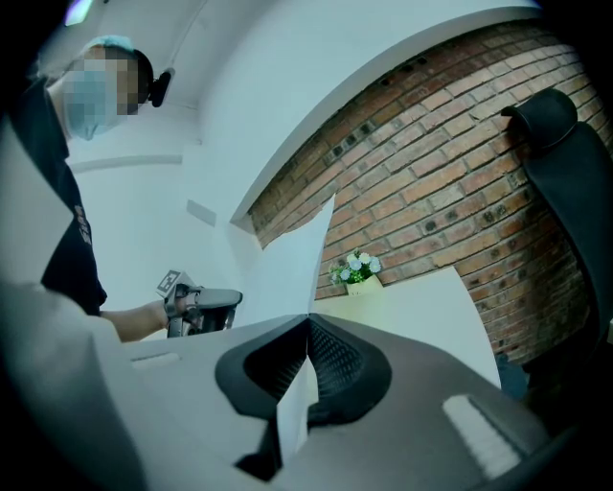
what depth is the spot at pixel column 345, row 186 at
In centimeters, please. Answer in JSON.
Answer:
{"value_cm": 53.3}
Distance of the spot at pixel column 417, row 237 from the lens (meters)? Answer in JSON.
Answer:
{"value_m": 0.416}
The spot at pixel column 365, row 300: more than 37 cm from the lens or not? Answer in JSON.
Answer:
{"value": true}
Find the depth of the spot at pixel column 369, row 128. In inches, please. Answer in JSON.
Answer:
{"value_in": 16.5}
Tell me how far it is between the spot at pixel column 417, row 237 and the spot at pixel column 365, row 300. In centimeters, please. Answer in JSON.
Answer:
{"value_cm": 27.7}
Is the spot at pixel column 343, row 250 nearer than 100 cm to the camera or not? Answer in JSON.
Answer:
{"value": true}
